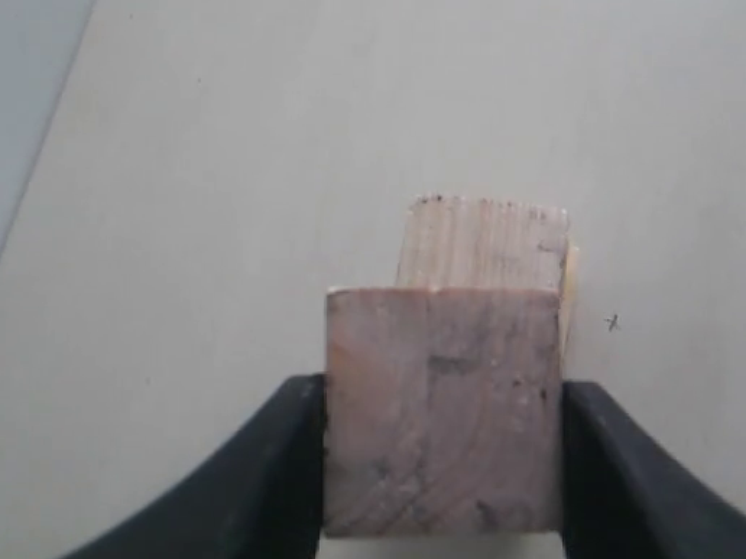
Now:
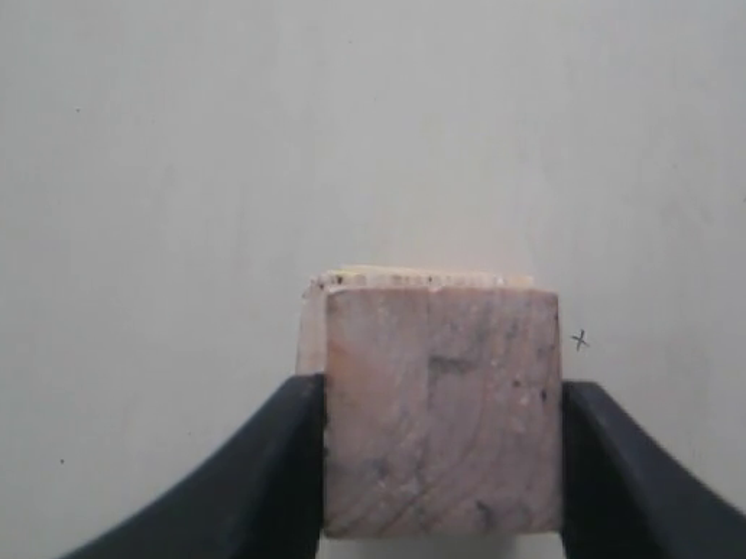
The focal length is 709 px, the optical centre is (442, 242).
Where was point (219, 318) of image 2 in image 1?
[294, 270]
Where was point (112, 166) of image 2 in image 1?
[217, 131]
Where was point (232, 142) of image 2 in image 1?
[323, 120]
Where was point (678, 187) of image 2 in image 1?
[715, 198]
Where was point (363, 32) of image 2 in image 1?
[448, 37]
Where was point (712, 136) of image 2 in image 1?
out of view
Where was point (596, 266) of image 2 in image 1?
[633, 260]
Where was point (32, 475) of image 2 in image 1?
[118, 387]
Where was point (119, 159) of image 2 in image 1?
[224, 126]
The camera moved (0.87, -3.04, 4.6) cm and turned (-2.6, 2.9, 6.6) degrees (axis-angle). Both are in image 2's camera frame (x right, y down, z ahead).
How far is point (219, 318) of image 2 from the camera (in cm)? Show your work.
In image 1: (294, 270)
Lens distortion: small
Without the rotation = (294, 270) rotated by (2.6, -2.9, -6.6) degrees = (259, 257)
Parallax in y = 257 - 318 = -61 px
Pixels from centre = 257 - 242 = 15 px
Depth = (focal length * move down - pixels from centre * move ahead) / parallax = (709 * (-3.04) - 15 * 4.6) / (-61) = (-2155.36 - 69) / (-61) = -2224.36 / (-61) = 36.5 cm
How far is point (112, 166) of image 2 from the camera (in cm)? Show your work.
In image 1: (217, 131)
Lens distortion: small
Without the rotation = (217, 131) rotated by (2.6, -2.9, -6.6) degrees = (162, 125)
Parallax in x = 162 - 112 = 50 px
Pixels from centre = 162 - 442 = -280 px
Depth = (focal length * move right - pixels from centre * move ahead) / parallax = (709 * 0.87 - (-280) * 4.6) / 50 = (616.83 - (-1288)) / 50 = 1904.83 / 50 = 38.1 cm
